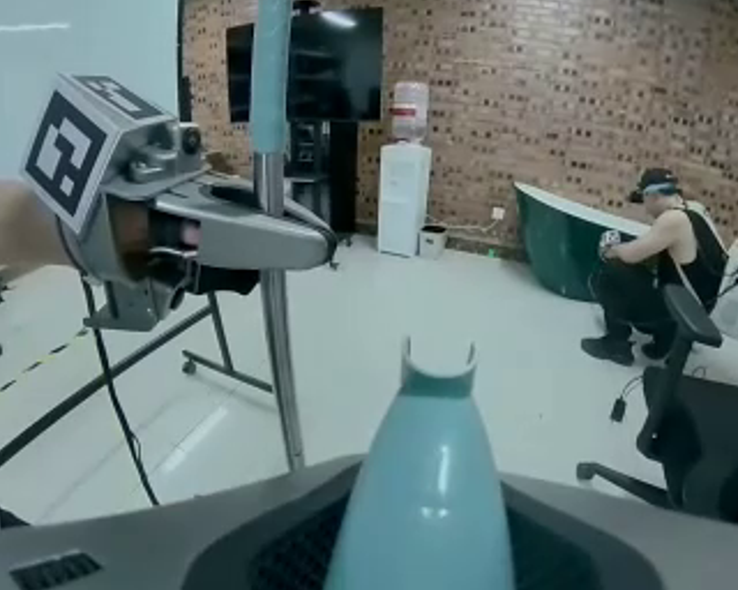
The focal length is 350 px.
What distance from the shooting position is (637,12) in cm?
153.1

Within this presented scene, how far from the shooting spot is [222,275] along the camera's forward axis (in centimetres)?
26.0

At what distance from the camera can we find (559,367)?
1484mm

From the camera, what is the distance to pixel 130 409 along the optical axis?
50.03 inches

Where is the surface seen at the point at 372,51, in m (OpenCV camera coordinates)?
(-0.023, -1.429, 1.815)

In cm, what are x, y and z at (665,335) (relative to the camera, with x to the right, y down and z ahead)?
(151.3, 21.7, 139.6)

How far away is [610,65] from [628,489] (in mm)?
2576

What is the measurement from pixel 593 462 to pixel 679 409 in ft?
1.32

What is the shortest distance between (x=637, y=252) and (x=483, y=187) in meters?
1.50

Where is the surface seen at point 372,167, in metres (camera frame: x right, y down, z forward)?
(0.010, -1.079, 2.852)

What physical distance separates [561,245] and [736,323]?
1.12m

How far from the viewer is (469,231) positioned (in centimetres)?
274.2

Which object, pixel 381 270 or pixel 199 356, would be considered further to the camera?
pixel 381 270

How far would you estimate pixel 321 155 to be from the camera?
2495 millimetres

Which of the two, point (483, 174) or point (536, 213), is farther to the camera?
point (483, 174)

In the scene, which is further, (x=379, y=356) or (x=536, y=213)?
(x=536, y=213)

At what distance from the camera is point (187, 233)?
7.92 inches

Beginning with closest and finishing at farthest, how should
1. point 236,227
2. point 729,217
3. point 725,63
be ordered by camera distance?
point 236,227 < point 725,63 < point 729,217

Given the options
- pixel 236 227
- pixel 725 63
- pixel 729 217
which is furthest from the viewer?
pixel 729 217

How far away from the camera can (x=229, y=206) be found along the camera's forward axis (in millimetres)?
206

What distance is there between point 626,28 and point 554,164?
1130 mm

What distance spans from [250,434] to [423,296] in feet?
4.25

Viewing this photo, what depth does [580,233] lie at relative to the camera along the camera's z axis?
1.85m
